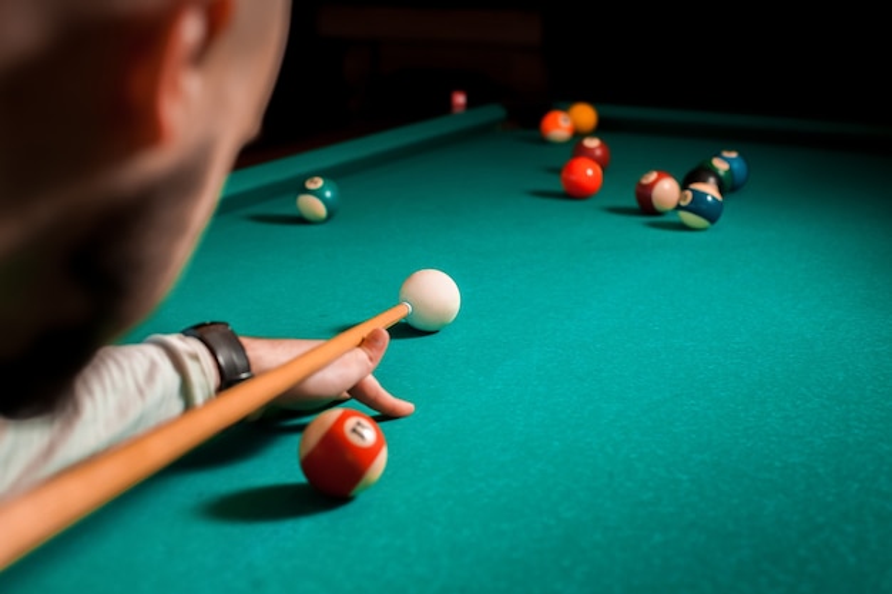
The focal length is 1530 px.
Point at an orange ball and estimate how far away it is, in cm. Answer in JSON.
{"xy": [342, 452], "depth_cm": 101.4}
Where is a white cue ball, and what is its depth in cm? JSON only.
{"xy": [431, 299], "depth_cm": 131.3}
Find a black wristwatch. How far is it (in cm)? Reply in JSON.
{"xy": [224, 351], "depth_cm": 113.6}
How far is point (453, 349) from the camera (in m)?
1.297
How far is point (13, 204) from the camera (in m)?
0.547
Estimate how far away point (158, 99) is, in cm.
55.1
